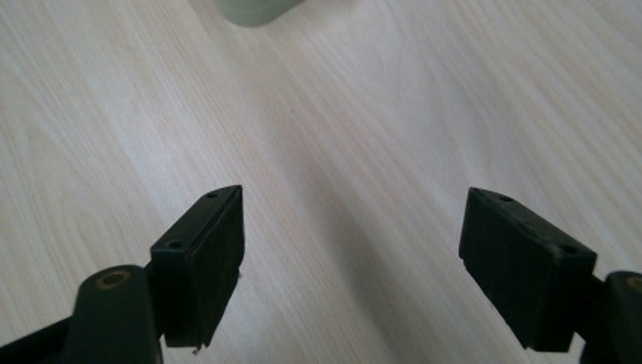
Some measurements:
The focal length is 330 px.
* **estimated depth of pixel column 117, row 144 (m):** 0.165
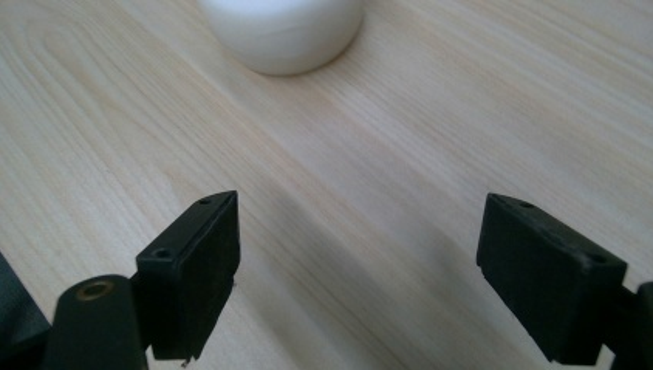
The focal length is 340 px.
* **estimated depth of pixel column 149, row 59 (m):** 0.154
